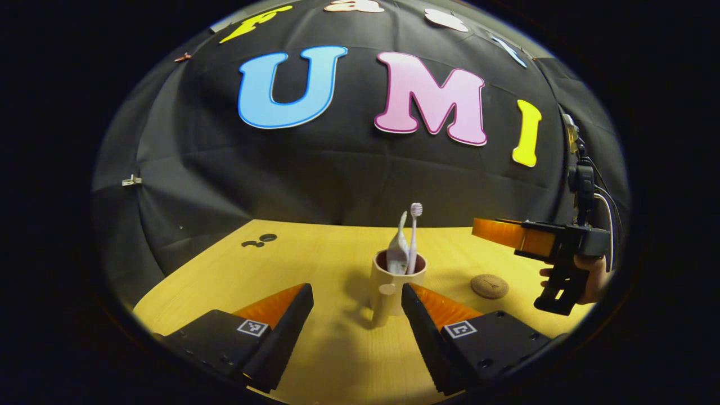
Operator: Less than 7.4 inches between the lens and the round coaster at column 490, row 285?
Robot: Nope
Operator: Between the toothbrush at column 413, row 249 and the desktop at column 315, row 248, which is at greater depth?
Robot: Of the toothbrush at column 413, row 249 and the desktop at column 315, row 248, the one sitting further away is the desktop.
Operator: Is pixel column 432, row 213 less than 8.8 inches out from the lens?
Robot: Nope
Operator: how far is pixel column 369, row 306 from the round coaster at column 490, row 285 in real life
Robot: The estimated distance from pixel column 369, row 306 to the round coaster at column 490, row 285 is 9.8 inches.
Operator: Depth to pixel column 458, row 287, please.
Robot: The distance between the lens and pixel column 458, row 287 is 10.8 inches.
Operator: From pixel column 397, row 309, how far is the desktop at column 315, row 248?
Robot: Straight-line distance, pixel column 397, row 309 to the desktop at column 315, row 248: 10.1 inches.
